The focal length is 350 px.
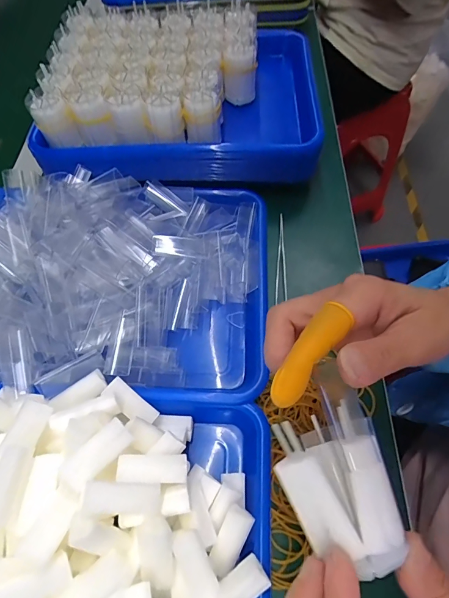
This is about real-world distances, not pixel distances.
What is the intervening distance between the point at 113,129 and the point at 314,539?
0.42 metres

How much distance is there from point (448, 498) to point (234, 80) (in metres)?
0.51

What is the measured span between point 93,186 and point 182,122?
0.406 ft

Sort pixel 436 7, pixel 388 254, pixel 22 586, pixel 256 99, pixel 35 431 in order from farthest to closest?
1. pixel 436 7
2. pixel 388 254
3. pixel 256 99
4. pixel 35 431
5. pixel 22 586

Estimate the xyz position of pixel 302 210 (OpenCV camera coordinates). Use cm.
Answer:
(9.7, -10.8, 43.3)

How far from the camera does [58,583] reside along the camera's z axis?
7.57 inches

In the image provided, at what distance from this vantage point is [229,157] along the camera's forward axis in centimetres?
39.8

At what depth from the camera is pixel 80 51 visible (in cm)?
43.2

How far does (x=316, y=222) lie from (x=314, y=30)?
47.1cm

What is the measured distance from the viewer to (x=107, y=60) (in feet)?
1.37

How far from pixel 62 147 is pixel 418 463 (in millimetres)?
538

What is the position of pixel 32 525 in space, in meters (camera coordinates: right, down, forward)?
(-0.116, 0.138, 0.204)

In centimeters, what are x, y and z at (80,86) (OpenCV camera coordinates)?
(-15.5, -22.8, 38.9)

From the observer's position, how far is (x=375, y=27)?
91.4cm

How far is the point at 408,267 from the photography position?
66.2 centimetres

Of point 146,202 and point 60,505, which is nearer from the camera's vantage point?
point 60,505

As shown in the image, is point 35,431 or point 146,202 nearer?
point 35,431

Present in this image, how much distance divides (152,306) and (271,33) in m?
0.48

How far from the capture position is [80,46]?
0.43 meters

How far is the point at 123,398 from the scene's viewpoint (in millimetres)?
265

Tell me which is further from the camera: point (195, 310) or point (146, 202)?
point (146, 202)

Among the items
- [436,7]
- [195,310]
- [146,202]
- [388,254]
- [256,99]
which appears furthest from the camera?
[436,7]

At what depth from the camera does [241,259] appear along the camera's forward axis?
369mm
